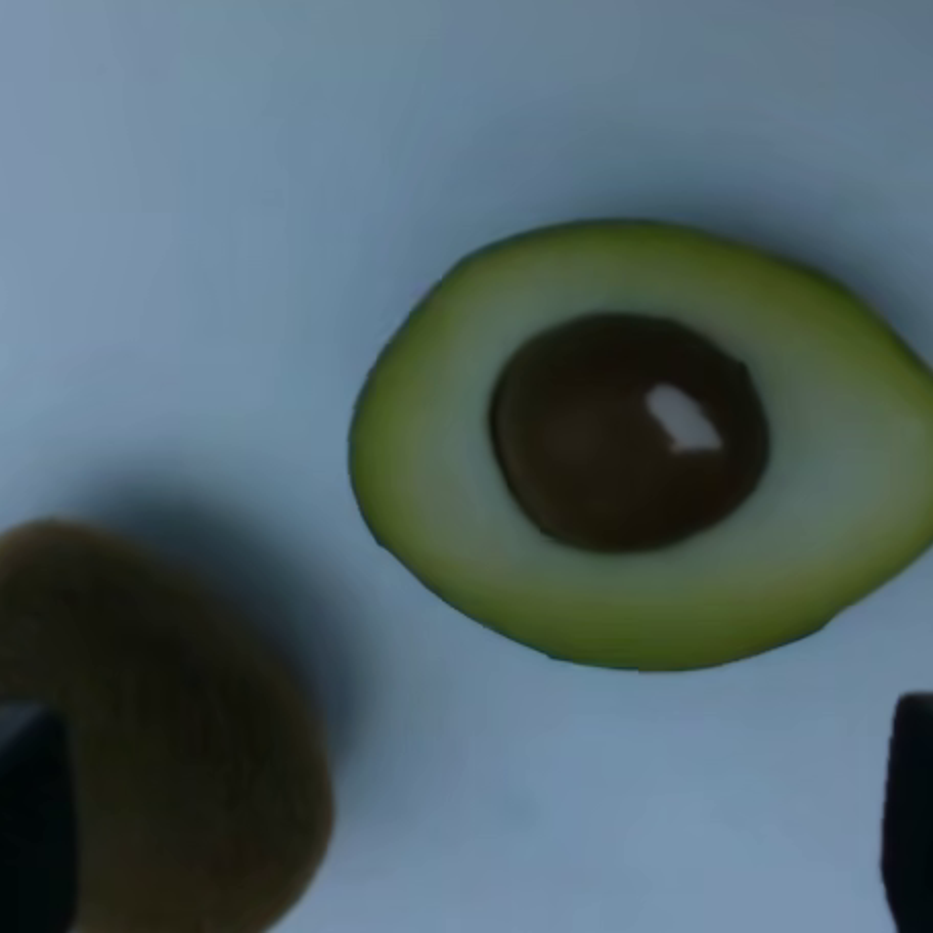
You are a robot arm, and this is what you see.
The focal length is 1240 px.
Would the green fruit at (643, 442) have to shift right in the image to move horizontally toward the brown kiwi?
no

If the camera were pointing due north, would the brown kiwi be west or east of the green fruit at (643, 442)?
west

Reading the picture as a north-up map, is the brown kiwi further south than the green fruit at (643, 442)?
yes

